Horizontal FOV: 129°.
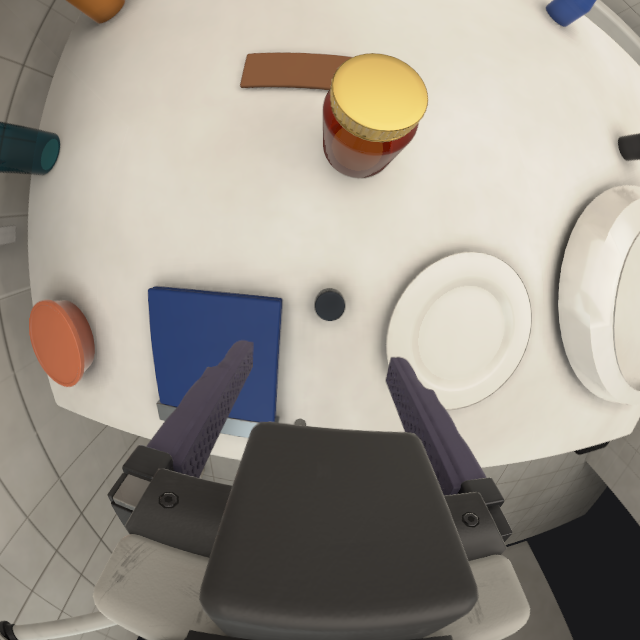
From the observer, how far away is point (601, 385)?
0.939 ft

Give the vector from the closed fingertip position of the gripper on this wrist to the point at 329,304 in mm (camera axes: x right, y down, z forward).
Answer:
(9, -41, 121)

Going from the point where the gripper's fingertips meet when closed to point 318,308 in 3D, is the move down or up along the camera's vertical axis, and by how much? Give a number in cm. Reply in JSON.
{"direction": "up", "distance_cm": 3.7}

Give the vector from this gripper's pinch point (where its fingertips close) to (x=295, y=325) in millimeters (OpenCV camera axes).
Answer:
(-28, -19, 148)

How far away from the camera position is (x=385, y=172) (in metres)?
0.26

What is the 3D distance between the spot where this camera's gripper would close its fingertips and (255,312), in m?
0.14

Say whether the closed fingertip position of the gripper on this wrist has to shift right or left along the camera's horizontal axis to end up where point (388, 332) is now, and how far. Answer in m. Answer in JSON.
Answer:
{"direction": "right", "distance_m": 0.073}

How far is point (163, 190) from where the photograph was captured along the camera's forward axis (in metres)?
0.27

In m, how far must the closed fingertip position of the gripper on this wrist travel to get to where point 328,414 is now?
0.21

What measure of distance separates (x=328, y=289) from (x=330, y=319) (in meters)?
0.03

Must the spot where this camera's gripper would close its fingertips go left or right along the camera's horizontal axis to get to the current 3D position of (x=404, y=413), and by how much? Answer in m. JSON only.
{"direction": "right", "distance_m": 0.040}

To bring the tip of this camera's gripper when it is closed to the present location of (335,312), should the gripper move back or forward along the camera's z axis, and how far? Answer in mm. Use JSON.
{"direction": "forward", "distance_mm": 124}

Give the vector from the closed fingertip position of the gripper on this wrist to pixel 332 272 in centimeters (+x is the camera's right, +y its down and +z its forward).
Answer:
(1.2, -7.5, 13.0)

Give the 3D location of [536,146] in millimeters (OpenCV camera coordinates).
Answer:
(276, -221, 240)

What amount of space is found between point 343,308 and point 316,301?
0.03 metres

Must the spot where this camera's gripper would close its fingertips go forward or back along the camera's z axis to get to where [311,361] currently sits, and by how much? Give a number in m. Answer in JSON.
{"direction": "forward", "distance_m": 0.160}

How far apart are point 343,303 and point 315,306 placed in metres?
0.03

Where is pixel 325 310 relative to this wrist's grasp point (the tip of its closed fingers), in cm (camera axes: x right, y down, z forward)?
(0.5, -3.5, 12.3)

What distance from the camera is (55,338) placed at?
0.28m

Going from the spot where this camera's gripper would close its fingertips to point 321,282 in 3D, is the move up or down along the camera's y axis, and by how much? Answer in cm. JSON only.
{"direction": "up", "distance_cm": 6.5}
